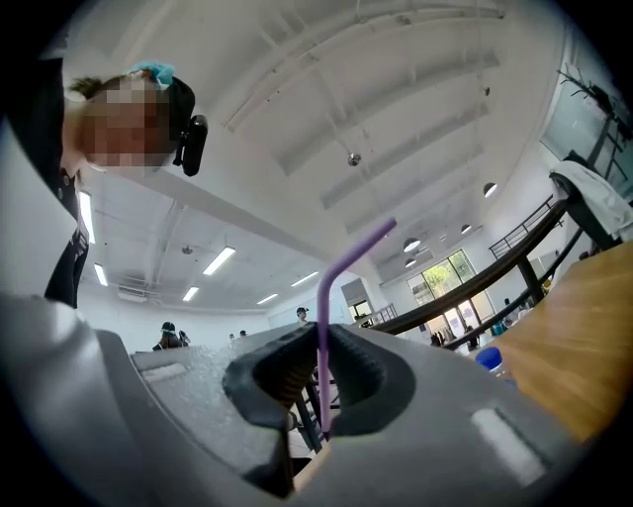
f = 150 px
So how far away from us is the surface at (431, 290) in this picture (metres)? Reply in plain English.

It's 5.63 meters away.

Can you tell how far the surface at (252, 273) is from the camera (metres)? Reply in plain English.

Around 4.95 meters.

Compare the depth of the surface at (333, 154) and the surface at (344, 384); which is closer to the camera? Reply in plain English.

That would be the surface at (344, 384).

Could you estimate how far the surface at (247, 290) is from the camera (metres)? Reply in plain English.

About 5.81 meters.

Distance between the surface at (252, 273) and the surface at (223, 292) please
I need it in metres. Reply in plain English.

About 1.79 meters.

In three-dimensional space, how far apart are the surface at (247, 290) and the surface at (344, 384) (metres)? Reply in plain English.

That's roughly 6.69 meters.

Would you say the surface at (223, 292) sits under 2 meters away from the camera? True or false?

false

